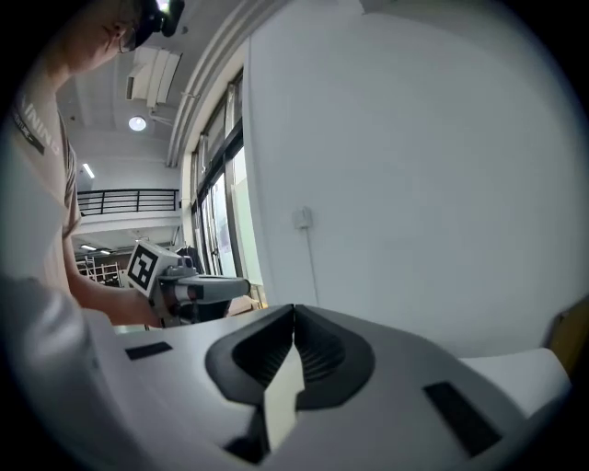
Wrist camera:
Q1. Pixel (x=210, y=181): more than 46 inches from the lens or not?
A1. yes

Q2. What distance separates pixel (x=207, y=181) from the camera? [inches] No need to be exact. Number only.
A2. 85

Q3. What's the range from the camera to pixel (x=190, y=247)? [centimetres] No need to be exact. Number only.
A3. 243

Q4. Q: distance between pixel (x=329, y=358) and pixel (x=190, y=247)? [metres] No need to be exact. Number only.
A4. 3.19

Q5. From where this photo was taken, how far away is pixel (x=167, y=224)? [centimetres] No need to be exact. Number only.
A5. 344

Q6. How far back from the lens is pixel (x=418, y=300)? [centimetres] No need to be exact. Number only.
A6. 33

